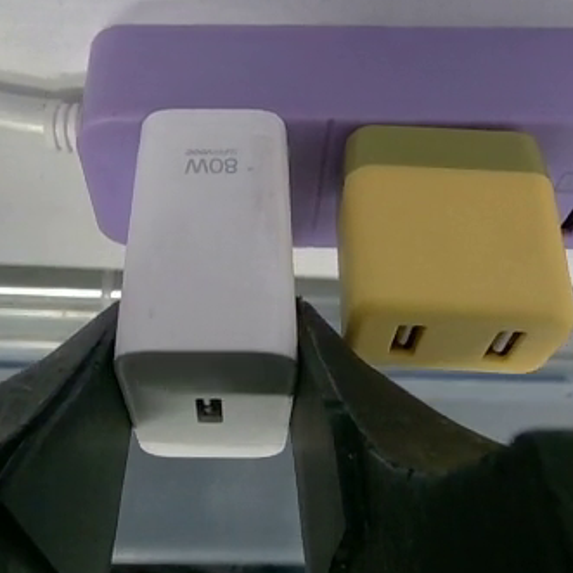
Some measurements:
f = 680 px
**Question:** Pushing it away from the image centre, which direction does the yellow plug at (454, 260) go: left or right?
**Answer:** right

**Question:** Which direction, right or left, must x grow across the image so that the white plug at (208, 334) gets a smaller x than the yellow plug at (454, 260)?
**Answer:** right

